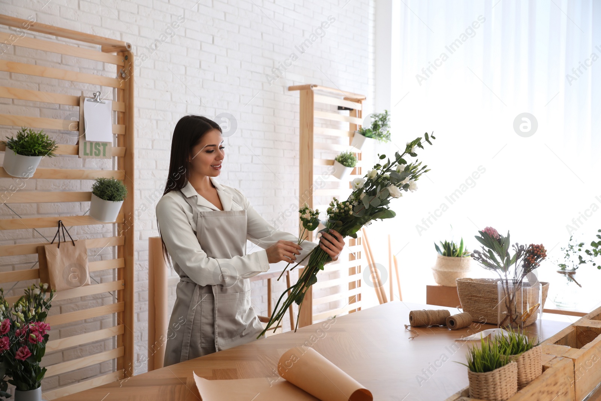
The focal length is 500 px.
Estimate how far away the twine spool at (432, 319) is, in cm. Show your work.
Opposite edges: (409, 317), (450, 315)
Actual size: about 17.9 cm
Size in pixels = sqrt((450 - 409)^2 + (317 - 315)^2) = 41 px
Distance from the camera = focal length * actual size / size in pixels = 500 * 17.9 / 41 = 218.3 cm
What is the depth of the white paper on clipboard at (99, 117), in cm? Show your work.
Opposite edges: (92, 98), (93, 141)
Actual size: about 26.6 cm
Size in pixels = sqrt((93 - 92)^2 + (141 - 98)^2) = 43 px
Distance from the camera = focal length * actual size / size in pixels = 500 * 26.6 / 43 = 309.3 cm
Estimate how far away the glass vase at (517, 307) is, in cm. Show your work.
Opposite edges: (522, 282), (522, 328)
Actual size: about 18.0 cm
Size in pixels = 328 - 282 = 46 px
Distance from the camera = focal length * actual size / size in pixels = 500 * 18.0 / 46 = 195.7 cm
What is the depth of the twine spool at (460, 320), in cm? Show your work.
Opposite edges: (446, 324), (472, 317)
Actual size: about 11.5 cm
Size in pixels = sqrt((472 - 446)^2 + (324 - 317)^2) = 27 px
Distance from the camera = focal length * actual size / size in pixels = 500 * 11.5 / 27 = 213.0 cm
